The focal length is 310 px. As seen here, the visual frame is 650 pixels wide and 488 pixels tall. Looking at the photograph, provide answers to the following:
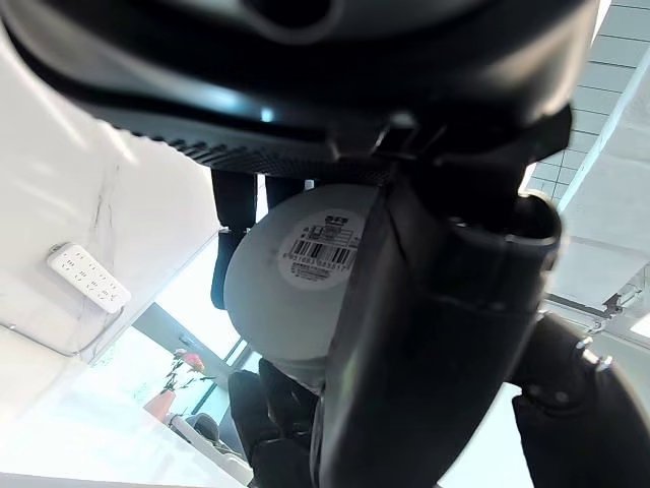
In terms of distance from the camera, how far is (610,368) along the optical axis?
0.101 m

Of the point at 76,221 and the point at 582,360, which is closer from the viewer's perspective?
the point at 582,360

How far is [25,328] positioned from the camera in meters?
0.634

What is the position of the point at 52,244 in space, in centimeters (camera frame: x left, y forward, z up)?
(58.0, 62.2, 1.9)

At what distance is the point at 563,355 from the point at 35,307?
88.9 cm

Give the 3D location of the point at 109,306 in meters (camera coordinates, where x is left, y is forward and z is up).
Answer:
(0.589, 0.791, -0.135)

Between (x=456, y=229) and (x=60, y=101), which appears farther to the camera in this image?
(x=60, y=101)

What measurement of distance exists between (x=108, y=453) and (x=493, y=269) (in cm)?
61.8

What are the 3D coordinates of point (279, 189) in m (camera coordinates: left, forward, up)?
(0.023, 0.119, 0.025)

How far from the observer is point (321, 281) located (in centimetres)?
9.3

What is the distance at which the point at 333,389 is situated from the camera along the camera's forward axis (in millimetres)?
67

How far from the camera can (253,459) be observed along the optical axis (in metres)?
0.131

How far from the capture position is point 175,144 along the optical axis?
6.4 cm

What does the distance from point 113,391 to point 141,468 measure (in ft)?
1.142

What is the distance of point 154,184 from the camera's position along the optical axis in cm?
78.8

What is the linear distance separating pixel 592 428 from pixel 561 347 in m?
0.062

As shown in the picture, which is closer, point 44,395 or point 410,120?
point 410,120

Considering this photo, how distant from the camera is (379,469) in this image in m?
0.066

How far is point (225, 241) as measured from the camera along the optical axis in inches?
5.39

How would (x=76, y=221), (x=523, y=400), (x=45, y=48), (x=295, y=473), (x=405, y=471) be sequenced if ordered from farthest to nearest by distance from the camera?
1. (x=76, y=221)
2. (x=295, y=473)
3. (x=523, y=400)
4. (x=405, y=471)
5. (x=45, y=48)

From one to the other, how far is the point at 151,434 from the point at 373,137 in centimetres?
75.1

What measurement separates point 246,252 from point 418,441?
0.078 meters

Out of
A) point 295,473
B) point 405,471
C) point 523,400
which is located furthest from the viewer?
point 295,473
